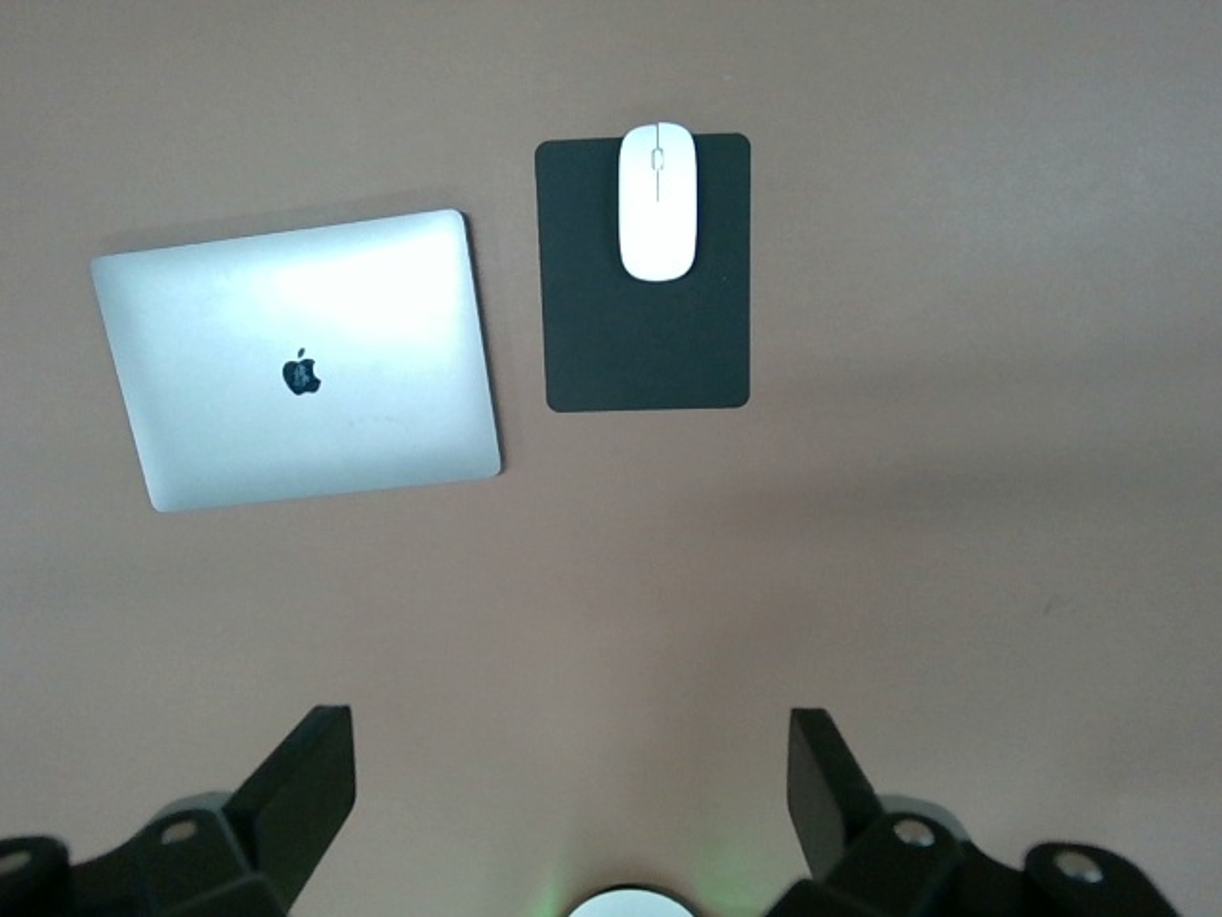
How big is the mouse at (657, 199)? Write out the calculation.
Real size ≈ 11.4 cm
Endpoints: (657, 123), (657, 281)
Size in pixels = 281 - 123 = 158 px
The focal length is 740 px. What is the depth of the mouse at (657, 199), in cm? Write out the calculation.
Distance from the camera = focal length × real size / size in pixels = 740 × 11.4 / 158 = 53.4 cm
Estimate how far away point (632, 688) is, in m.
0.660
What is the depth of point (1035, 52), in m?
0.542
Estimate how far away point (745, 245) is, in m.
0.575
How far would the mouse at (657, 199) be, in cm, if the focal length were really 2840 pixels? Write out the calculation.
Distance from the camera = focal length × real size / size in pixels = 2840 × 11.4 / 158 = 204.9 cm
